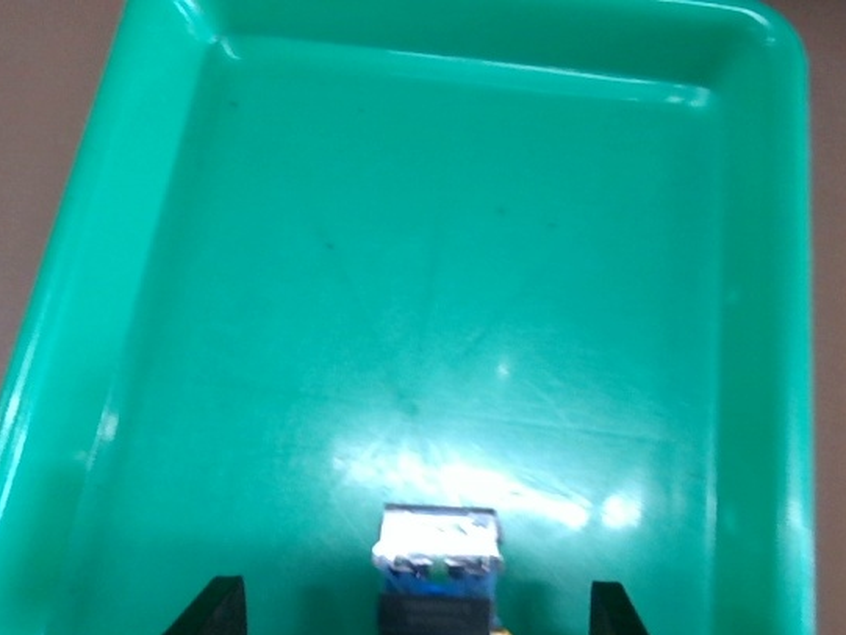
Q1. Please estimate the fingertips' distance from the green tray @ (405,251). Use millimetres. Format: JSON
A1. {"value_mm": 125}

